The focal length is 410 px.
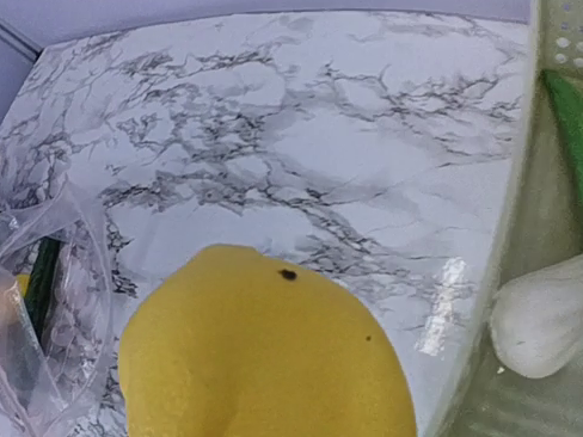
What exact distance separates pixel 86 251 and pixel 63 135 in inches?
8.19

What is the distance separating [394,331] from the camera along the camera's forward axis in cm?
24.8

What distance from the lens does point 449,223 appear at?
258mm

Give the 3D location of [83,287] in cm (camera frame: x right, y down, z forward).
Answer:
(-20.9, 6.9, 37.4)

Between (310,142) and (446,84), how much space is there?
0.389ft

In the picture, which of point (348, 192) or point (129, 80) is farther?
point (129, 80)

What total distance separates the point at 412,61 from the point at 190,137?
21.5 cm

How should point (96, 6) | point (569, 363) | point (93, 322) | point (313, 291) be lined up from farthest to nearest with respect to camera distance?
point (96, 6) > point (93, 322) > point (569, 363) > point (313, 291)

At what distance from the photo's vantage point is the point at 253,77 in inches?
14.89

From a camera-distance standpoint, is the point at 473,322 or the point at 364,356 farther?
the point at 473,322

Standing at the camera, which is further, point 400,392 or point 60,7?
point 60,7

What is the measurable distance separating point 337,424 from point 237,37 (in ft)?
1.375

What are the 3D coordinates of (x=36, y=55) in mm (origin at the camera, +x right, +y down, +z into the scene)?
(-538, -357, 717)

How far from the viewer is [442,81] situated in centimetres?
29.6

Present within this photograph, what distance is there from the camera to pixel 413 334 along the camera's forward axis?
0.242 meters

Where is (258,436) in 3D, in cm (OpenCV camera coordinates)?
(-0.5, 3.8, 6.5)

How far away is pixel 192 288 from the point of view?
85mm

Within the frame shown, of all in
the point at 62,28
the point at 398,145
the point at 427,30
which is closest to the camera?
the point at 398,145

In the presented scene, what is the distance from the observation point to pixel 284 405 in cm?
6.9

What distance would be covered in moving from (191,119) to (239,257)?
12.72 inches

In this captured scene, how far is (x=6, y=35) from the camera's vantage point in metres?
0.648

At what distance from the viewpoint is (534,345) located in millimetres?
161

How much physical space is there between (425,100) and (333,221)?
117 millimetres
